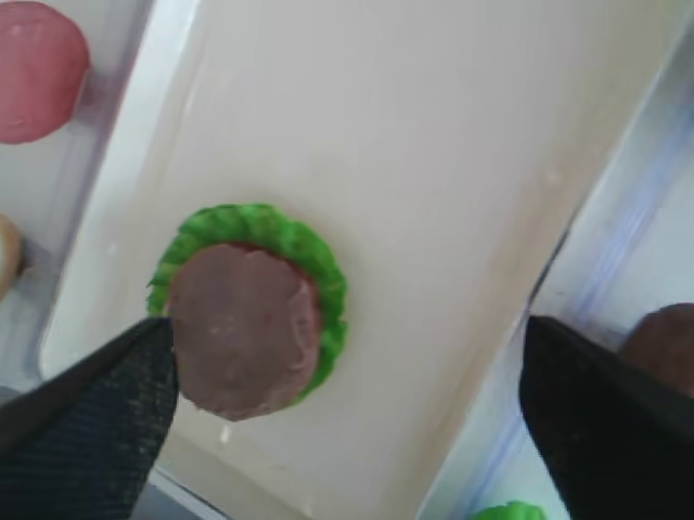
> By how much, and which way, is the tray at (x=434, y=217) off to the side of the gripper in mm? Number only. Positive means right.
46
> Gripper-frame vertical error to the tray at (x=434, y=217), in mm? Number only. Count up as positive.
-21
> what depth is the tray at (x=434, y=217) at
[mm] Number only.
277
